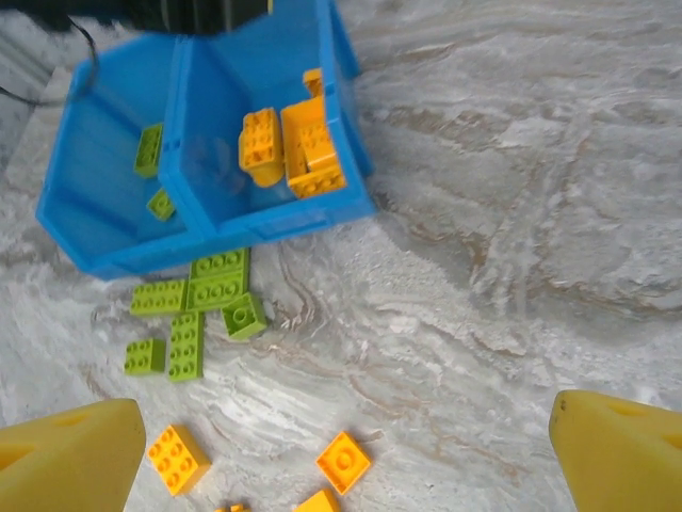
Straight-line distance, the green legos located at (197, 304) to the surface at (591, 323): 345mm.
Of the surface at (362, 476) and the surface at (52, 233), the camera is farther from the surface at (52, 233).
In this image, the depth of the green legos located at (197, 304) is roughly 415mm.
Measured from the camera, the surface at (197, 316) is 408mm away.
